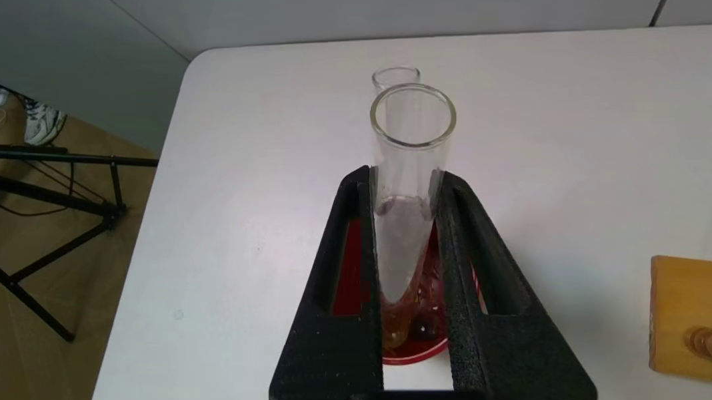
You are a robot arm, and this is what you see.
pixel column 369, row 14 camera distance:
0.328 m.
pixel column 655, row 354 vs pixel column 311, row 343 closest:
Pixel column 311, row 343.
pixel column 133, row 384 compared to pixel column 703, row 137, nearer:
Pixel column 703, row 137.
